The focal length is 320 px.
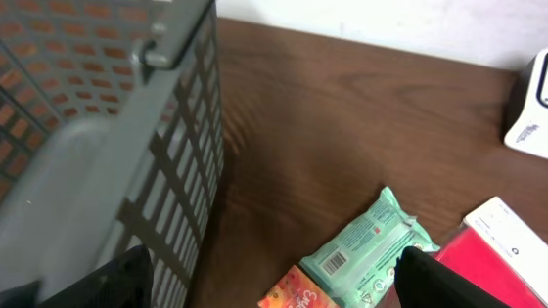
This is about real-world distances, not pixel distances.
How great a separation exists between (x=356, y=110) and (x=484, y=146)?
184 millimetres

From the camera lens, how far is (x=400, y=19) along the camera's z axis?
51.7cm

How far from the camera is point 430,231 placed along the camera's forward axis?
14.73 inches

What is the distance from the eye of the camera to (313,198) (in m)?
0.40

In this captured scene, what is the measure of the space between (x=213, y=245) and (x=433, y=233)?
0.26 metres

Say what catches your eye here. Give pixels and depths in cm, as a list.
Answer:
- orange packet [300, 306]: 30.7 cm

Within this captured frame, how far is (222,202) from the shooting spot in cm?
39.4

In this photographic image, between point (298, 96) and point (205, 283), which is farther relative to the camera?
point (298, 96)

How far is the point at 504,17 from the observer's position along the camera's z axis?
1.521ft

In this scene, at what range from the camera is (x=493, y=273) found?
34.5 centimetres

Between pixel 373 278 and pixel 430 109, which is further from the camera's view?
pixel 430 109

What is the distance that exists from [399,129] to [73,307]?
46.0 centimetres

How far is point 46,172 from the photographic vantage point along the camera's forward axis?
1.307ft

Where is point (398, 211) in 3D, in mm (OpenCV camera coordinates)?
(145, 67, 369)

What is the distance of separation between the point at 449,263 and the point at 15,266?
1.526ft

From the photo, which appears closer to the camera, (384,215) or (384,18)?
(384,215)

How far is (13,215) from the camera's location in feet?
1.20

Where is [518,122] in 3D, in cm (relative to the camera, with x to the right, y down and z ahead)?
(31.8, -4.1, 40.9)
